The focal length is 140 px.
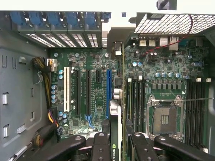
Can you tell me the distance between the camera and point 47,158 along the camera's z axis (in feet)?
0.252

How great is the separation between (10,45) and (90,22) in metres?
0.101

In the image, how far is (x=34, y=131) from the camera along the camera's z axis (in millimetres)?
228

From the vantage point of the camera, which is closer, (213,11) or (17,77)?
(213,11)

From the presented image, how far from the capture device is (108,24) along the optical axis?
0.171 meters

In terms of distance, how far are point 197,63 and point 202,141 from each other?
16.0 cm

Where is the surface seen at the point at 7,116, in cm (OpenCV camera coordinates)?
(-11.8, 4.3, 16.4)

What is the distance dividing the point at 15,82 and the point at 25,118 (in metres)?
0.057

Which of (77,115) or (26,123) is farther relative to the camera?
(77,115)

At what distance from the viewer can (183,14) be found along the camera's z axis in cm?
13.4

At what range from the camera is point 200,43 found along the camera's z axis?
10.11 inches

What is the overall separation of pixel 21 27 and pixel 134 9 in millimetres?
134

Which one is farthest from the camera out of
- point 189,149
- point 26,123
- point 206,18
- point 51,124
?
point 51,124

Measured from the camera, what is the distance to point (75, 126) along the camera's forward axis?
280mm

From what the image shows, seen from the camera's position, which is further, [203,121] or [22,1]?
[203,121]

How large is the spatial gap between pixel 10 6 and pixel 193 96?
322 millimetres

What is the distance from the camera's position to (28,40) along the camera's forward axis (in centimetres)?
20.7

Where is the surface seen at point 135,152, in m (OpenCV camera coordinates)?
(0.017, 0.044, 0.085)

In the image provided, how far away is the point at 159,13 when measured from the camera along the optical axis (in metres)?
0.132

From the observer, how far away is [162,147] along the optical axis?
9.4 centimetres

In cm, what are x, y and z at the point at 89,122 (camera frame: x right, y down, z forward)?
(-3.4, 8.0, 26.9)

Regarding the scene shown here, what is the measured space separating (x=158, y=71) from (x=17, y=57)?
0.792 feet

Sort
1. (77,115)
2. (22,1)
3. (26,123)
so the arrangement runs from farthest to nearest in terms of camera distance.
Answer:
1. (77,115)
2. (26,123)
3. (22,1)
